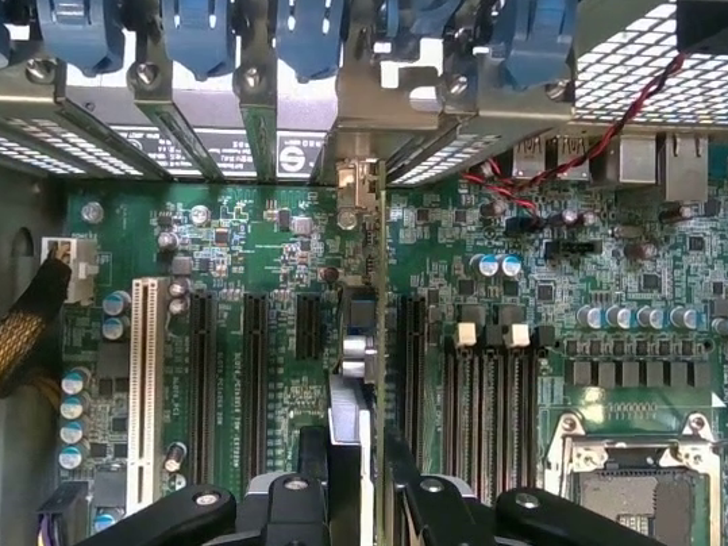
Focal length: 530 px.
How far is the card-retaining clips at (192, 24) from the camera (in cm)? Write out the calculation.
Actual size ≈ 1.1 cm
Opposite edges: (164, 26), (227, 23)
Size in pixels = √((227 - 164)² + (26 - 23)²) = 63 px
Distance from the camera = focal length · actual size / size in pixels = 530 · 1.1 / 63 = 9.3 cm
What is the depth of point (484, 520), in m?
0.088
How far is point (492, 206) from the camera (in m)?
0.215
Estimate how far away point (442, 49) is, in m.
0.106
